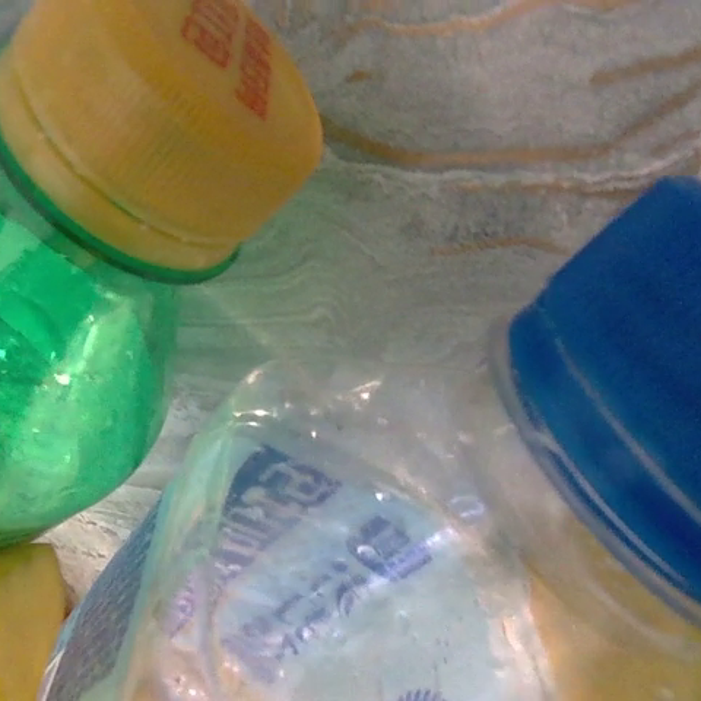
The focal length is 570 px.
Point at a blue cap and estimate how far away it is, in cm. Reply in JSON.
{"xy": [633, 349], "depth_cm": 7.0}
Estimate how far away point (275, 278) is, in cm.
9.5
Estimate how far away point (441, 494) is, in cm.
9.3
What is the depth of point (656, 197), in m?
0.07
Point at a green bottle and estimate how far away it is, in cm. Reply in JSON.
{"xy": [9, 259], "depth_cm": 6.5}
